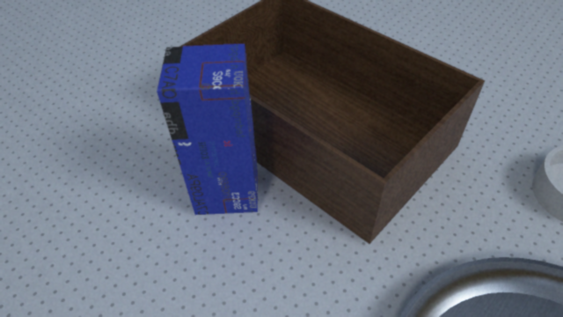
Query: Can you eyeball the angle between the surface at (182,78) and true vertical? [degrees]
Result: 90°.
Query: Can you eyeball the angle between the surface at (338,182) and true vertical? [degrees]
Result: 0°.
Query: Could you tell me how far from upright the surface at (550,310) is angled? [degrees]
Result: 90°.
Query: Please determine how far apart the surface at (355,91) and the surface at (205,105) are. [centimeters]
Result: 18 cm.
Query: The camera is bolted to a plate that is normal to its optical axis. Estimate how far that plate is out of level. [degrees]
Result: 41°.
